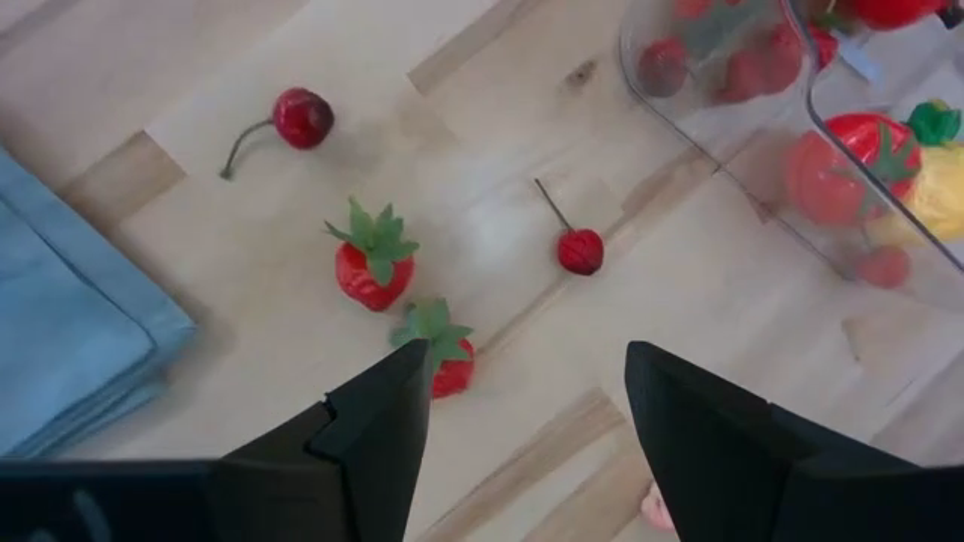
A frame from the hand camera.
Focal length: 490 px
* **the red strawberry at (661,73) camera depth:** 9.2 inches
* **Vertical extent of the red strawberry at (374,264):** 1.3 inches
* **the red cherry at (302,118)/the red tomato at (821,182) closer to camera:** The red cherry
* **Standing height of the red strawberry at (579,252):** 0.7 inches
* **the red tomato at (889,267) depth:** 10.8 inches
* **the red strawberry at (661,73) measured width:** 0.9 inches
